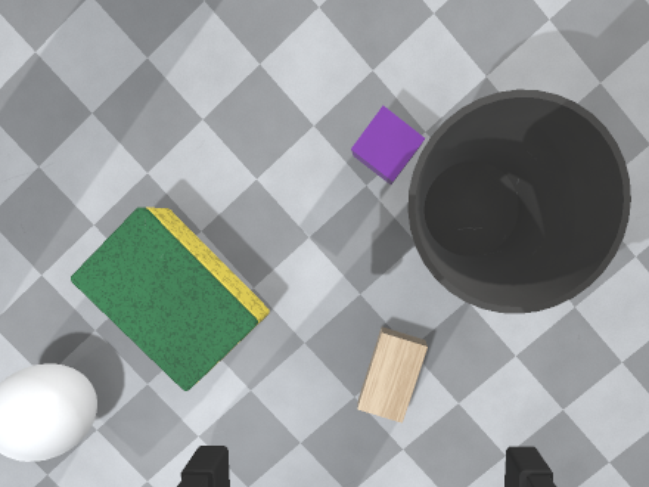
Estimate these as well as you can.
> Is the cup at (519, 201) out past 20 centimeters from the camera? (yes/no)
yes
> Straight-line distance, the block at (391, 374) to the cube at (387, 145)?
Just about 13.7 centimeters.
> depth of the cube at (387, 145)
Looks like 25.8 centimeters.
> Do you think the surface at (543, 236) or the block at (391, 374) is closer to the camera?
The surface at (543, 236) sits closer.
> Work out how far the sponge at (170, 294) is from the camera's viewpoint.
Estimated at 26.9 centimeters.
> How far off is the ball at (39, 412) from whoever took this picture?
26.7 centimeters from the camera.
